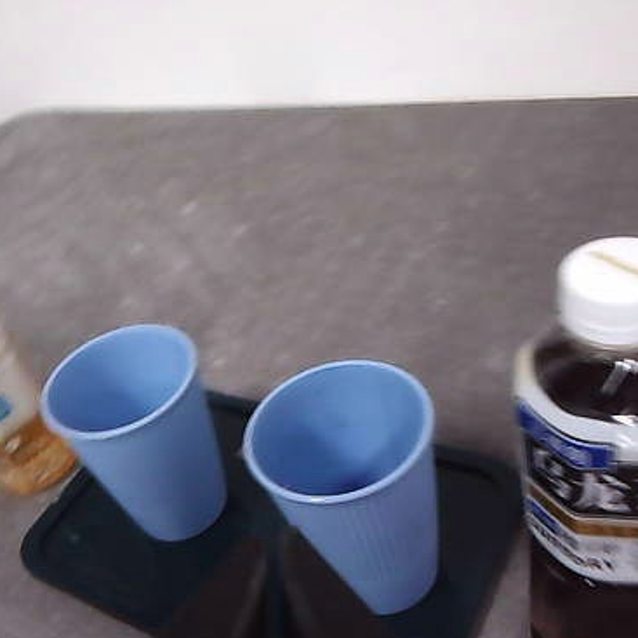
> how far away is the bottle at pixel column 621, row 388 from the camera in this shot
The camera is 22.3 centimeters from the bottle at pixel column 621, row 388.
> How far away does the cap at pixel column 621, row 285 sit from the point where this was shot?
21.8 centimeters, roughly.
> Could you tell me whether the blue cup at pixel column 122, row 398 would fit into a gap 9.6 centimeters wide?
yes
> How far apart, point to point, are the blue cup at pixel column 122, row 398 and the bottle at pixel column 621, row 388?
Roughly 28.8 centimeters.
